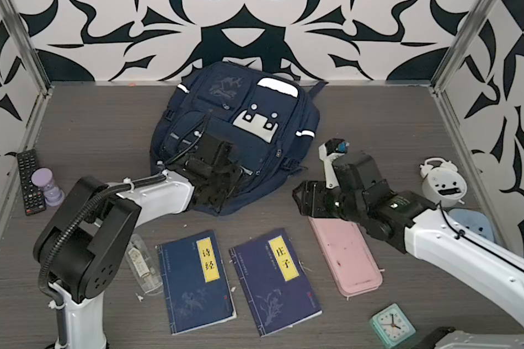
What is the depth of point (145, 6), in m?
1.095
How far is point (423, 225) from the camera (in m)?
0.571
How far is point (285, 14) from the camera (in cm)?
111.4
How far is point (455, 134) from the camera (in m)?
1.188
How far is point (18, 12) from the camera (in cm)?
109.4
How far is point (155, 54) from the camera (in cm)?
121.1
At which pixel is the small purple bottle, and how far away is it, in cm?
(43, 178), 92.2 cm
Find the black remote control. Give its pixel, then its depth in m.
(27, 160), 1.040 m
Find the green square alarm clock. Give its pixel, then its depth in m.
(391, 323), 0.804 m
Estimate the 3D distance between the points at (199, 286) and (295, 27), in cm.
71.4
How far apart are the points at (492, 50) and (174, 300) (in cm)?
97.0
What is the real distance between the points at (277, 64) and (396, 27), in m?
0.343
